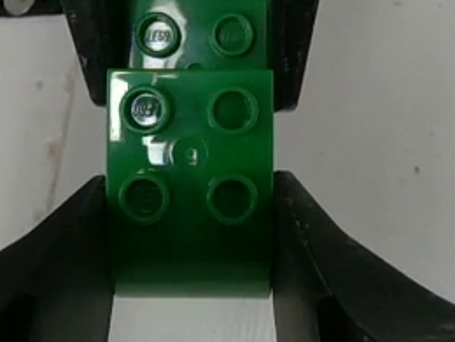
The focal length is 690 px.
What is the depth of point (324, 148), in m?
0.347
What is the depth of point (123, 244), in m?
0.133
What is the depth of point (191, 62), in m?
0.142
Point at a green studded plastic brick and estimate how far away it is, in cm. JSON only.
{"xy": [189, 132], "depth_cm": 13.2}
